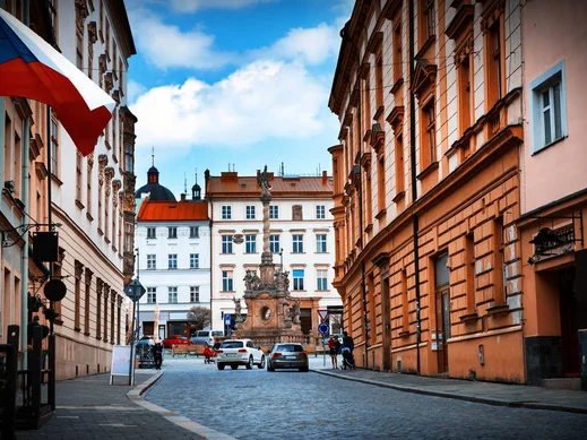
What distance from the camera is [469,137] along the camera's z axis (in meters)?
24.9

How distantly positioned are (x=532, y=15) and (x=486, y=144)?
3.20m

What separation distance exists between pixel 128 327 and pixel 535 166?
53.6 meters

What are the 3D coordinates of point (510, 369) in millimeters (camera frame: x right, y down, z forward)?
(4682, 3219, 22112)

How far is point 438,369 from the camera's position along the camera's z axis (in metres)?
29.6

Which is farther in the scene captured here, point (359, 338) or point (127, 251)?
point (127, 251)

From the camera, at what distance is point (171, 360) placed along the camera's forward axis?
73399 mm

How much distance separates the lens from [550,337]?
808 inches

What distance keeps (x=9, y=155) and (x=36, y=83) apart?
9090 millimetres

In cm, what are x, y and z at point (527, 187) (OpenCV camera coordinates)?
(479, -67, 2100)

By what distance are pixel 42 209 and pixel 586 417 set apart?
66.4ft

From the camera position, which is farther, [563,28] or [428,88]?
[428,88]

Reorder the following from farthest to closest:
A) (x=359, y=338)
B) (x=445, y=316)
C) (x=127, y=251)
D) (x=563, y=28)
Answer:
(x=127, y=251) → (x=359, y=338) → (x=445, y=316) → (x=563, y=28)

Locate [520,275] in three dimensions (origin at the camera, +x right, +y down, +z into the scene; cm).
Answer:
(479, 117, 2161)

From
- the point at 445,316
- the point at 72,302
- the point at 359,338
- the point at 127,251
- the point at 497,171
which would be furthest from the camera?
the point at 127,251

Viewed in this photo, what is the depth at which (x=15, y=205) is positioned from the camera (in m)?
23.4

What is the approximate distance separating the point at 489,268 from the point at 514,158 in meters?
3.07

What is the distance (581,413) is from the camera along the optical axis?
14.4 metres

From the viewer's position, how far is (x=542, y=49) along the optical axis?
2021 cm

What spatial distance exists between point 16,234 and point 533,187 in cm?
1123

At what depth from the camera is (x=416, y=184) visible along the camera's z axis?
1236 inches

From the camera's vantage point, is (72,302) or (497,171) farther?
(72,302)

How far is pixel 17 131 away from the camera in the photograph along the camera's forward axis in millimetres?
23815
